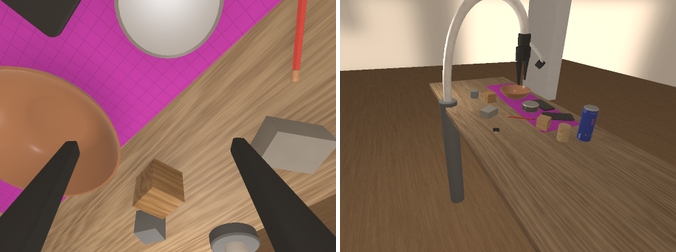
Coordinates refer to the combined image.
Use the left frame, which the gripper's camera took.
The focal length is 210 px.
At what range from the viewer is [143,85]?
0.232 m

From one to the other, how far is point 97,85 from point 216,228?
0.336 m

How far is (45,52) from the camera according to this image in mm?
208

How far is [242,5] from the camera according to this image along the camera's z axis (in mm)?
188

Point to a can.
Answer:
[168, 1]

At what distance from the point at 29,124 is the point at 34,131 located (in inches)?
0.44

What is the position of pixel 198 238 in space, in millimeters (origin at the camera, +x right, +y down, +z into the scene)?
(58, 220, 427)

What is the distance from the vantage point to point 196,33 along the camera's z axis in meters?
0.168

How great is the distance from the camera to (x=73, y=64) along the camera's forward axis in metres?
0.217

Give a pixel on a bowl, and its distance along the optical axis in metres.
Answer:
[32,126], 0.258 metres

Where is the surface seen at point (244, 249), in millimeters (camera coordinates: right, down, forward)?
(133, 215, 383)

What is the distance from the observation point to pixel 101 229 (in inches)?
16.17

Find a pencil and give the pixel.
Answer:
(301, 14)

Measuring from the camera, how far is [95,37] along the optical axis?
7.91 inches

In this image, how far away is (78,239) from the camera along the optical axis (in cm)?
43.5

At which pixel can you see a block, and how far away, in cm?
(159, 190), 26.2 cm

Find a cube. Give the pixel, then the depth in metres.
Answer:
[149,227], 0.338 metres

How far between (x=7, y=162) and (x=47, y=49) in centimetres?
15.6

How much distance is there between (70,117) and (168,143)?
12.9 centimetres
